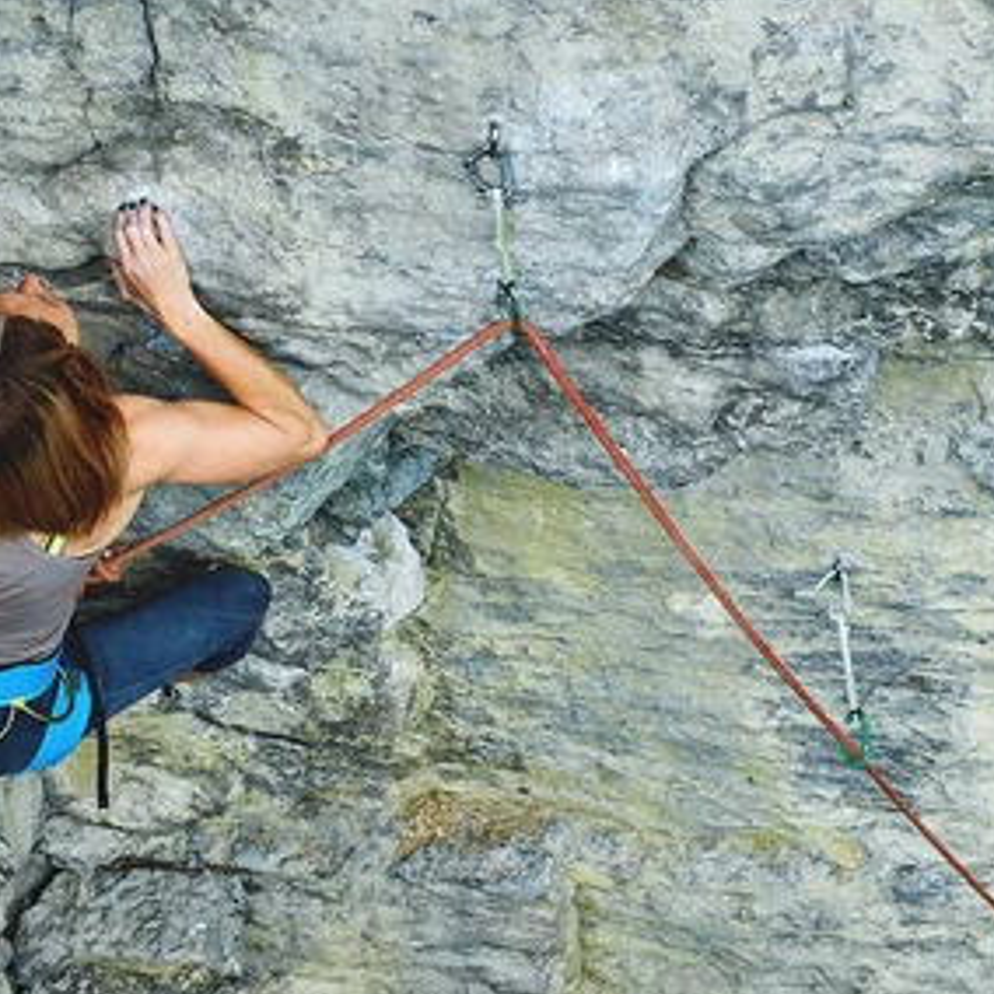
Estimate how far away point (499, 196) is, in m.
4.312
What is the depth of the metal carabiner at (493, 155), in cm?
428.9
